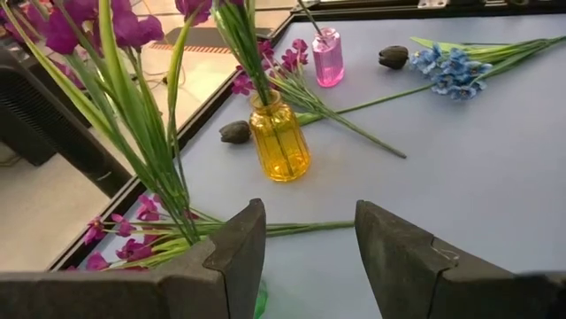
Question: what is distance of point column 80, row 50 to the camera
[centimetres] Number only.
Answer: 16.1

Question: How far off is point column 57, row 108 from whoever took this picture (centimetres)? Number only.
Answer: 106.6

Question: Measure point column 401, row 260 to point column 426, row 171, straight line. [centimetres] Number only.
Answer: 29.3

